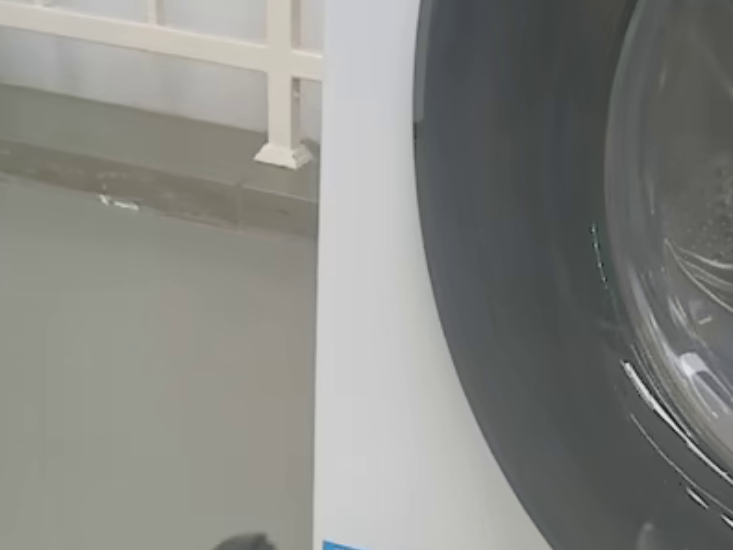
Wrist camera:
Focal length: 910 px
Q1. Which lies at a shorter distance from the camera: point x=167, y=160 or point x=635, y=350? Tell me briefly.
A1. Going with point x=635, y=350.

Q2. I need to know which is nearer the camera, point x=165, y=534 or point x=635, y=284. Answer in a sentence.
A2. Pretty sure it's point x=635, y=284.

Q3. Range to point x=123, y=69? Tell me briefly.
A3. Close to 1.456 m.

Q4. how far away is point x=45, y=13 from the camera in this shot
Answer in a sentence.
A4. It's 1.363 m away.

